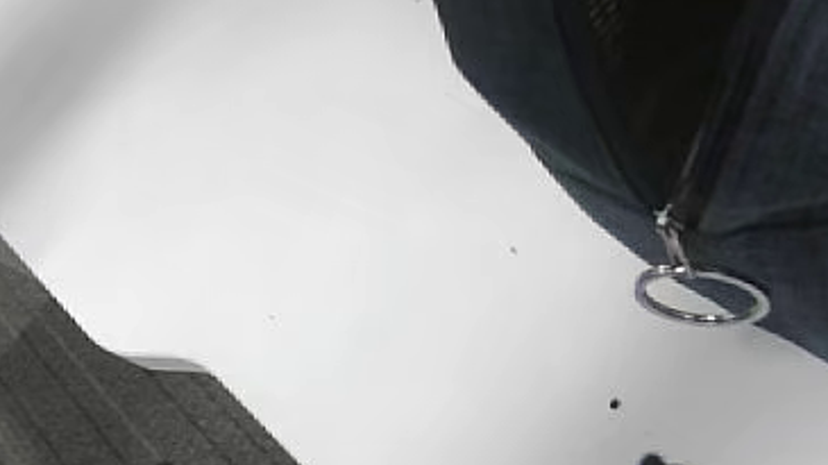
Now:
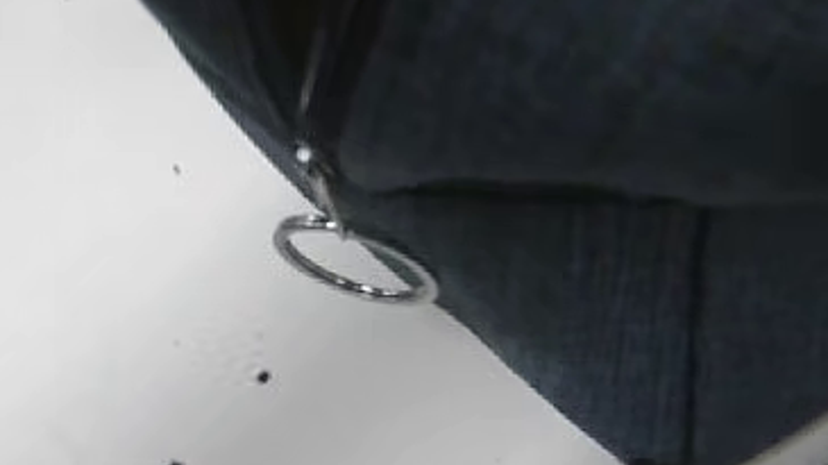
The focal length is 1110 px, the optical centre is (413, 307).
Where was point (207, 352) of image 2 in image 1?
[563, 391]
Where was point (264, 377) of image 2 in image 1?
[615, 405]
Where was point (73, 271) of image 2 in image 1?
[445, 342]
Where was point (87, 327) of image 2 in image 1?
[463, 384]
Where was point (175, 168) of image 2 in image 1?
[514, 251]
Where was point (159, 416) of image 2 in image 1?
[533, 445]
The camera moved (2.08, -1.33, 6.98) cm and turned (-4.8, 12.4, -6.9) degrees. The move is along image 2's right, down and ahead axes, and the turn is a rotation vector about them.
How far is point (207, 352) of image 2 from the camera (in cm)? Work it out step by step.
Match in image 1: (563, 391)
Lens distortion: small
Without the rotation = (563, 391) rotated by (4.8, -12.4, 6.9) degrees = (317, 300)
Shift in x = 317 - 207 = 110 px
Pixels from centre = 317 - 413 = -96 px
Depth = (focal length × move right - pixels from centre × move ahead) / shift = (1110 × 2.08 - (-96) × 6.98) / 110 = (2308.8 - (-670.08)) / 110 = 2978.88 / 110 = 27.1 cm
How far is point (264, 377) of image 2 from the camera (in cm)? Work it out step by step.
Match in image 1: (615, 405)
Lens distortion: small
Without the rotation = (615, 405) rotated by (4.8, -12.4, 6.9) degrees = (365, 320)
Shift in x = 365 - 264 = 101 px
Pixels from centre = 365 - 413 = -48 px
Depth = (focal length × move right - pixels from centre × move ahead) / shift = (1110 × 2.08 - (-48) × 6.98) / 101 = (2308.8 - (-335.04)) / 101 = 2643.84 / 101 = 26.2 cm
